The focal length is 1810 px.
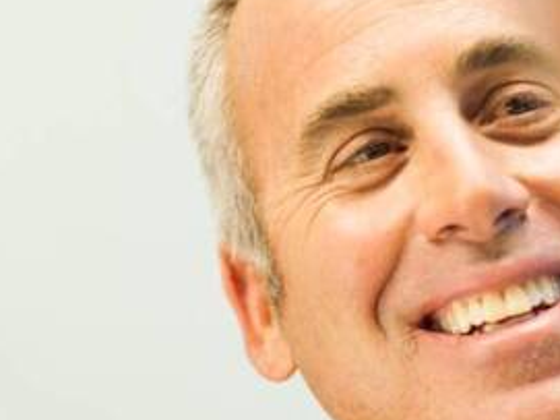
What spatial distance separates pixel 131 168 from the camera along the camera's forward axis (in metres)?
2.62

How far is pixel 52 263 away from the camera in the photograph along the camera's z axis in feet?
8.43

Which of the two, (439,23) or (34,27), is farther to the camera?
(34,27)

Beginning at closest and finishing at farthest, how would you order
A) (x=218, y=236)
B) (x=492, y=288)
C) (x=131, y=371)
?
(x=492, y=288)
(x=218, y=236)
(x=131, y=371)

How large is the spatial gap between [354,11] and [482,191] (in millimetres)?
189

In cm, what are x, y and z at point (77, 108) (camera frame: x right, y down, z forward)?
(-29, -14, 261)

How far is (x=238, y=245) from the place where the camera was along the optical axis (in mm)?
1459

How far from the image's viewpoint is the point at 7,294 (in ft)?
8.36

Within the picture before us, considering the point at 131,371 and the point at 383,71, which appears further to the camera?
the point at 131,371

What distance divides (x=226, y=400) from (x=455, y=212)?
4.72 feet

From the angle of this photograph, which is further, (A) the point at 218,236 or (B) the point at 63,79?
(B) the point at 63,79

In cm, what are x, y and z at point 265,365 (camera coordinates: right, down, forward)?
(-1, 13, 146)

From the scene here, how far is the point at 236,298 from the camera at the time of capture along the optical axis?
1491mm

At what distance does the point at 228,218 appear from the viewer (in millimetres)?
1466

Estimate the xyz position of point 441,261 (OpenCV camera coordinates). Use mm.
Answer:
(109, 35, 1225)

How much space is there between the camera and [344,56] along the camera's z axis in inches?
51.2

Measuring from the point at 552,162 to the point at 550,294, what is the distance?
0.30ft

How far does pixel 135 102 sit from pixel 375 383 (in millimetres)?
1423

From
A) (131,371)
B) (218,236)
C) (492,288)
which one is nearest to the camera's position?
(492,288)

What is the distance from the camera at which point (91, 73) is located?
2620 millimetres

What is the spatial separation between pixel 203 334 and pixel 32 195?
31 centimetres

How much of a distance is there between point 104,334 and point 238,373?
20 centimetres

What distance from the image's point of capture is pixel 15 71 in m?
2.59
